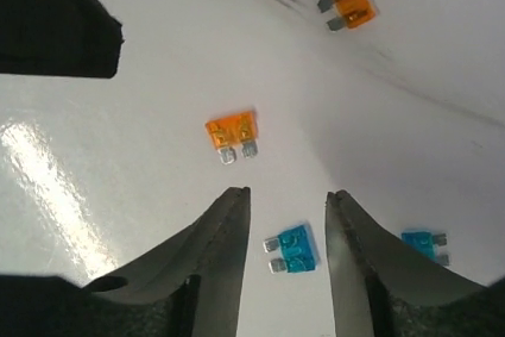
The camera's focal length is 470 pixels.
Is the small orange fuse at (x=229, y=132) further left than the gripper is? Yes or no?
Yes
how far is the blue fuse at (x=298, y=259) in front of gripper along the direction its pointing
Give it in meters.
0.007 m
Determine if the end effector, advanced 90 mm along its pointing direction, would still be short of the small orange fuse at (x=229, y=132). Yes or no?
No
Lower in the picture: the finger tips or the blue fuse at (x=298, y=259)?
The blue fuse at (x=298, y=259)
